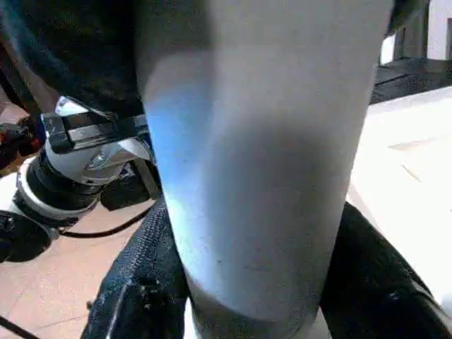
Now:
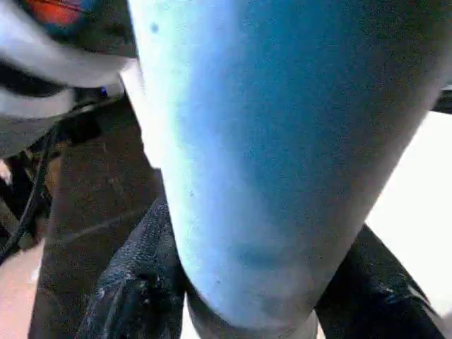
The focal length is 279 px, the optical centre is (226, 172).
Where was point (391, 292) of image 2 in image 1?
on the gripper
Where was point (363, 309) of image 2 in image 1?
on the gripper
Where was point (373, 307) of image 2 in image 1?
on the gripper
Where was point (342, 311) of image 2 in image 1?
on the gripper
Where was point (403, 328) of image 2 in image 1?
on the gripper
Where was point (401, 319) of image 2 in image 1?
on the gripper
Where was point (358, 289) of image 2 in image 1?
on the gripper
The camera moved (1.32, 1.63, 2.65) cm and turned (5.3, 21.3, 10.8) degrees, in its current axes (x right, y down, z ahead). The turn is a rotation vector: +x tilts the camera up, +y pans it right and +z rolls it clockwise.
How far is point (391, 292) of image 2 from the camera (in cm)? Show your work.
Same point in image 1: it moves with the camera, so can't triangulate
Depth by eye: about 6.5 cm
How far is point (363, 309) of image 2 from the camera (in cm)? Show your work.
Same point in image 1: it moves with the camera, so can't triangulate
Depth by eye: about 6.9 cm
